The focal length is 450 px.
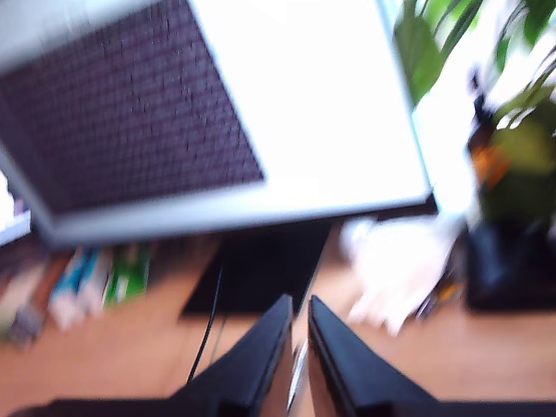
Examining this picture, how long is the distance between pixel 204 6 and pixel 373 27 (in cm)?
14.4

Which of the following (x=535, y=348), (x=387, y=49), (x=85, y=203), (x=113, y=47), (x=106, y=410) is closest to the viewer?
(x=106, y=410)

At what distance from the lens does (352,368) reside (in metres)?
0.088

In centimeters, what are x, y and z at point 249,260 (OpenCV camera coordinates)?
(-4.0, 7.4, 65.3)

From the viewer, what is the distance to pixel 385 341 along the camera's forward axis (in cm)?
45.3

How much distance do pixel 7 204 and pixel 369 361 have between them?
0.767m

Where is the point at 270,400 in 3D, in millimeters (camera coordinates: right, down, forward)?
(-1, 38, 90)

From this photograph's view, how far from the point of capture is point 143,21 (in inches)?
16.40

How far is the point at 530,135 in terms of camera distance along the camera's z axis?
34.0 cm

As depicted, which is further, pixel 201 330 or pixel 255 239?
pixel 255 239

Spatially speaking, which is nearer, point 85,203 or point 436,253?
point 436,253

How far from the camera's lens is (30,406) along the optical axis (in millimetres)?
602

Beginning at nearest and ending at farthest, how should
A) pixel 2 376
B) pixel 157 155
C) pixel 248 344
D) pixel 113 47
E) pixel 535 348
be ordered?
pixel 248 344
pixel 535 348
pixel 113 47
pixel 157 155
pixel 2 376

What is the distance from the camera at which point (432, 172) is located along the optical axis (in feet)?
1.288

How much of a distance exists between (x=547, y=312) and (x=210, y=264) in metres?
0.447

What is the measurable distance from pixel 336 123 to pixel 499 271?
214 millimetres

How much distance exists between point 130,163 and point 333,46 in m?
0.271

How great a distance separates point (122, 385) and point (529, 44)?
573 mm

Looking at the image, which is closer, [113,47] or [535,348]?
[535,348]

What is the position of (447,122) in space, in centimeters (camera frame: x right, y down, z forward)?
(18.3, -9.3, 48.8)

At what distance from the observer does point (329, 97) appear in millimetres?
389

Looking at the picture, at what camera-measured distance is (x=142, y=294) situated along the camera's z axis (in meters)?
0.713

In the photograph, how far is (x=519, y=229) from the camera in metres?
0.467
